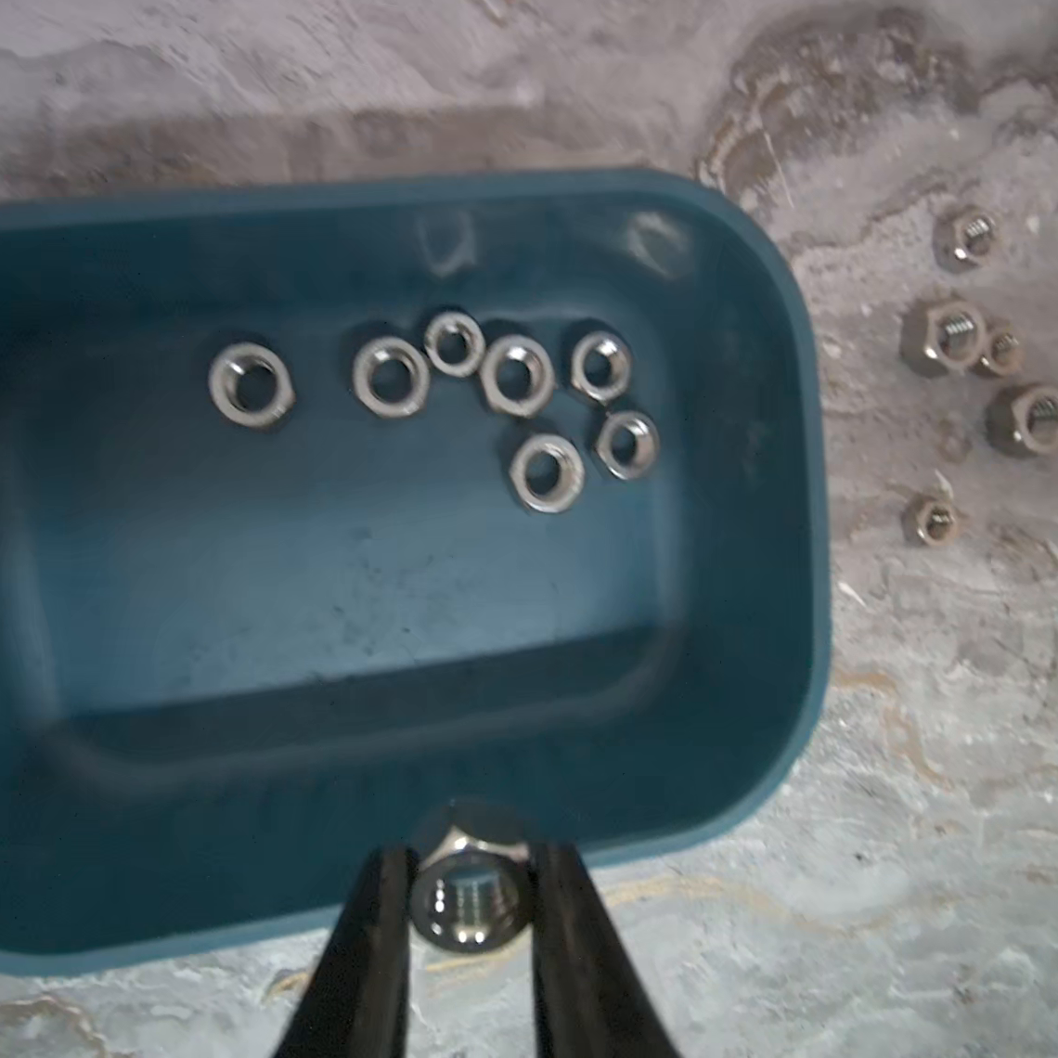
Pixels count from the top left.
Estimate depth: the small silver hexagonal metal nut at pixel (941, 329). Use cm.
Around 22.6 centimeters.
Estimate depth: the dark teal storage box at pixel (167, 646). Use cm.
Around 20.3 centimeters.
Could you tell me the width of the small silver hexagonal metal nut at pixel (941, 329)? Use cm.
Just about 3.0 centimeters.
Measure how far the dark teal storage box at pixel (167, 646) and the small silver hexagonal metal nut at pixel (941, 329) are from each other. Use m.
Close to 0.290 meters.
